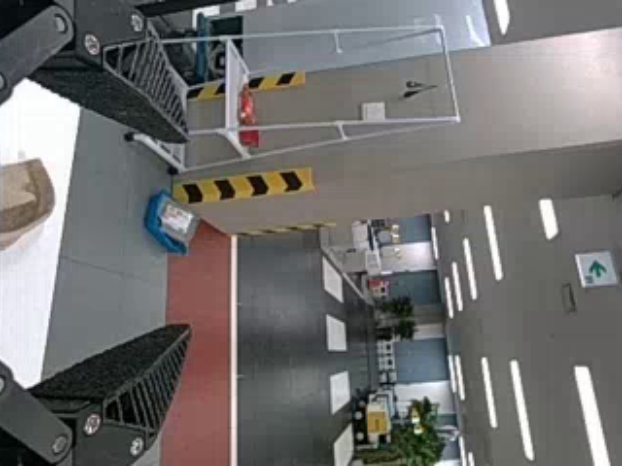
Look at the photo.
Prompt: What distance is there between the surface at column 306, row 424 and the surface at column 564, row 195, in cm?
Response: They're about 366 cm apart.

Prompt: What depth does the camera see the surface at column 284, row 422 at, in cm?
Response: The depth is 403 cm.

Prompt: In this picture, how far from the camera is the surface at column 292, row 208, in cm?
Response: Close to 267 cm.

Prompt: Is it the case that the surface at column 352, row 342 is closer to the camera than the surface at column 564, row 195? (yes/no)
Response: No

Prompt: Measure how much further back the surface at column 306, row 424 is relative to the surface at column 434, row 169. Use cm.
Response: My estimate is 257 cm.

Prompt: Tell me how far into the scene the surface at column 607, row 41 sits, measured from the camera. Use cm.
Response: The depth is 210 cm.

